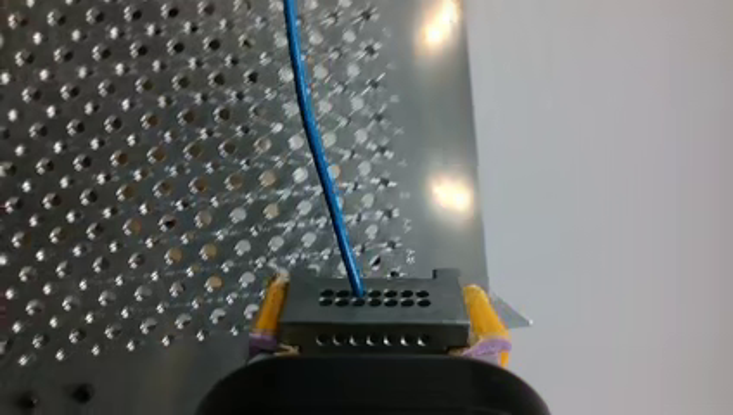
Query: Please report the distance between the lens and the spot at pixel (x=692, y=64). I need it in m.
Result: The z-distance from the camera to the spot at pixel (x=692, y=64) is 0.354 m.
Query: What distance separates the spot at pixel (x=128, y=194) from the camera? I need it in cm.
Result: In this image, the depth of the spot at pixel (x=128, y=194) is roughly 30.1 cm.
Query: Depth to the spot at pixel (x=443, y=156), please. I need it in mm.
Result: Seen from the camera, the spot at pixel (x=443, y=156) lies at a depth of 326 mm.
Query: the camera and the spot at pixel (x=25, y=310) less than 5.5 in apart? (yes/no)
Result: No
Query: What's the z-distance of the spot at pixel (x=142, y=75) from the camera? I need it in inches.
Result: Relative to the camera, the spot at pixel (x=142, y=75) sits at a depth of 11.6 in.
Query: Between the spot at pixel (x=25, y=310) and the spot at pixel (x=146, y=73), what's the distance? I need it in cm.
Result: The distance from the spot at pixel (x=25, y=310) to the spot at pixel (x=146, y=73) is 15.2 cm.
